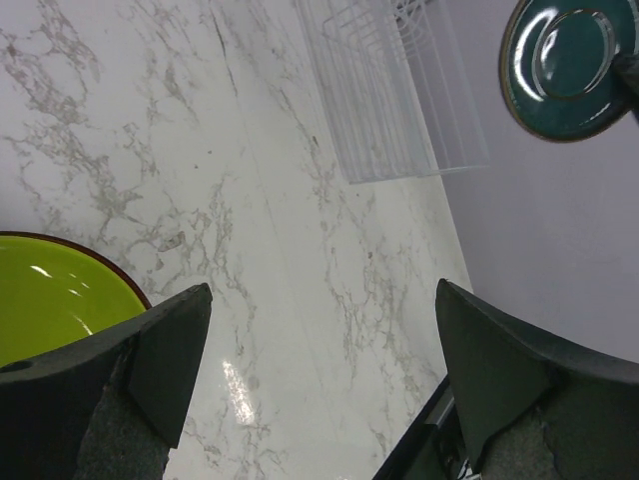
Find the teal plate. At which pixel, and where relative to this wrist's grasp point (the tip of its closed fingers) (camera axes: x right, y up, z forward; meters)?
[564, 65], offset (0.201, 0.165, 0.172)

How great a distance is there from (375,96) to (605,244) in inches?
20.00

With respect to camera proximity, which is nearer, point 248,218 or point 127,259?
point 127,259

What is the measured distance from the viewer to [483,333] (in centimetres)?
10.2

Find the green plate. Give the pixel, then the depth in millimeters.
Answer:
(50, 295), 219 millimeters

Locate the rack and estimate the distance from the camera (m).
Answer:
(389, 100), 0.681 m

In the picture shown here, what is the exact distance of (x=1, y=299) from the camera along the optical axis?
7.91 inches

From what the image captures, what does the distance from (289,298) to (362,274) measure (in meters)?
0.141

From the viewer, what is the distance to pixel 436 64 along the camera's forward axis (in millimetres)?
830

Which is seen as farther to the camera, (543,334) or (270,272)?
(270,272)

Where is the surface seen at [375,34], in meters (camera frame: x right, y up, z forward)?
(0.091, 0.370, 0.695)

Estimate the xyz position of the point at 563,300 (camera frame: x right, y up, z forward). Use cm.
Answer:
(47.9, -11.8, 77.8)

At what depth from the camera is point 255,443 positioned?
0.317 metres

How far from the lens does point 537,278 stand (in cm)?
79.8

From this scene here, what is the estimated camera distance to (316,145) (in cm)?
47.5

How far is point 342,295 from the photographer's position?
45.4cm

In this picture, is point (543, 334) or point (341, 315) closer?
point (543, 334)

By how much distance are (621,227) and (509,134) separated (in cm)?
26.4

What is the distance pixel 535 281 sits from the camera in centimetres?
80.2

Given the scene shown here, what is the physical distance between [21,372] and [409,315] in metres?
0.540
